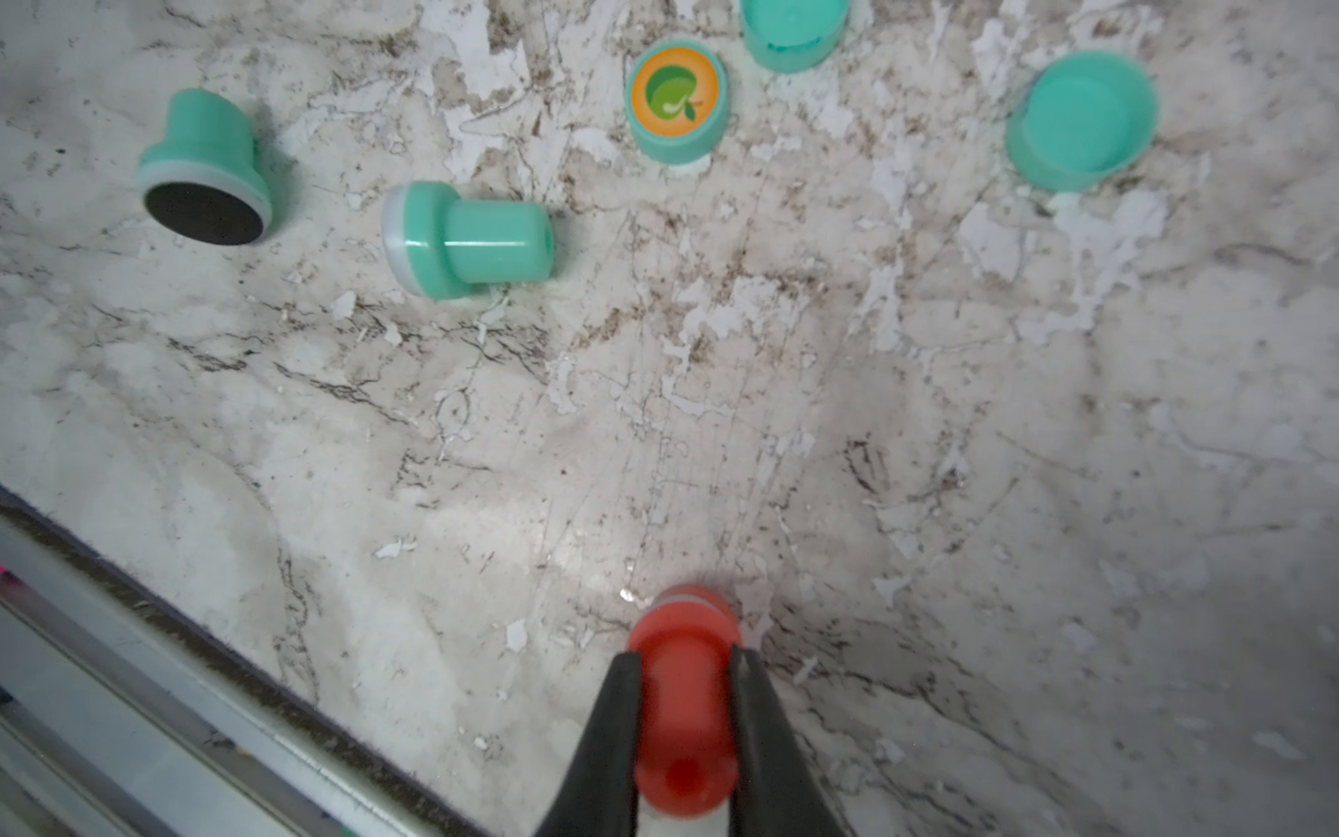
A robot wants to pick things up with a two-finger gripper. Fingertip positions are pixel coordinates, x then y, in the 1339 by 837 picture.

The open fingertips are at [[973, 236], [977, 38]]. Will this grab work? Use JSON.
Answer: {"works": false, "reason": "slips"}

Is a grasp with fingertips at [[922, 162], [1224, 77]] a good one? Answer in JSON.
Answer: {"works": true}

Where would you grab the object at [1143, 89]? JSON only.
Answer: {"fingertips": [[989, 61], [1157, 209]]}

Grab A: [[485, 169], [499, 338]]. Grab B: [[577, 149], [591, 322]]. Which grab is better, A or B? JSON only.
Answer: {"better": "A", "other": "slips"}

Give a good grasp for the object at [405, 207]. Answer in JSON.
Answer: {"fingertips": [[492, 351], [495, 163]]}

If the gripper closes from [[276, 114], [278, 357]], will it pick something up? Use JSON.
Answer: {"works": false, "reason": "slips"}

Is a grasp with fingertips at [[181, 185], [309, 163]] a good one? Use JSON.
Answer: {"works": true}

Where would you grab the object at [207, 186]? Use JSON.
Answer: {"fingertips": [[172, 289], [306, 90]]}

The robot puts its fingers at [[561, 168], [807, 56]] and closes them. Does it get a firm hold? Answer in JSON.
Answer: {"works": false, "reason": "blocked"}

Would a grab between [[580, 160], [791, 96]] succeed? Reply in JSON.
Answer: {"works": true}

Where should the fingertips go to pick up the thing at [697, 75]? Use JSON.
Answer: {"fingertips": [[616, 1], [748, 223]]}

